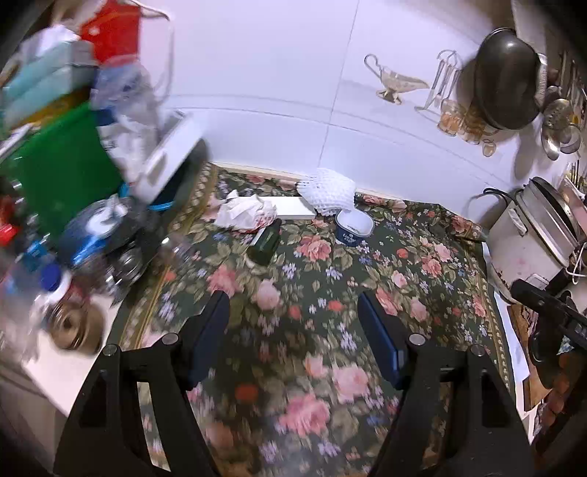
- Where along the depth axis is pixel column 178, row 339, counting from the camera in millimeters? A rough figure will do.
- 73 mm.
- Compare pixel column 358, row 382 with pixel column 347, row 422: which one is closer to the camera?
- Pixel column 347, row 422.
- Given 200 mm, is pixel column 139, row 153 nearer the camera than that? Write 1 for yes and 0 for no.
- 0
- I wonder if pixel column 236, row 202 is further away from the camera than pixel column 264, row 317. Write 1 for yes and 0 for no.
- 1
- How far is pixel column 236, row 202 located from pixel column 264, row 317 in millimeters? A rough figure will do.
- 183 mm.
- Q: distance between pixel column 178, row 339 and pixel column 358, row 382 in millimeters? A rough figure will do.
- 272 mm.
